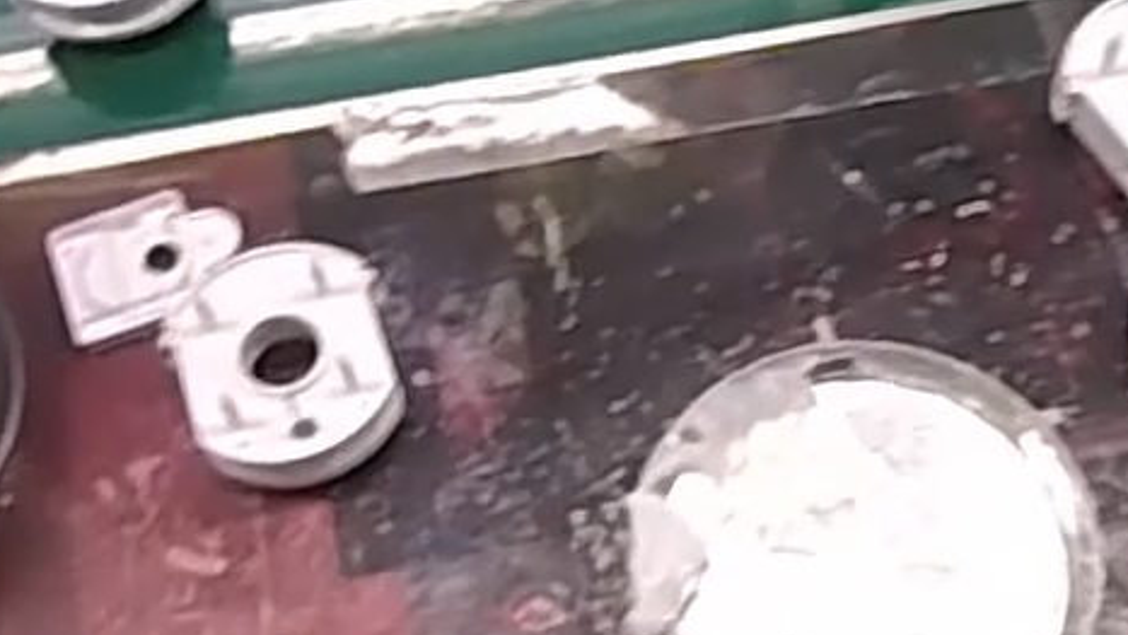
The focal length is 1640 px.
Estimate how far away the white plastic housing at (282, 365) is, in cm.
48.4
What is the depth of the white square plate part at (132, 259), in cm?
51.9
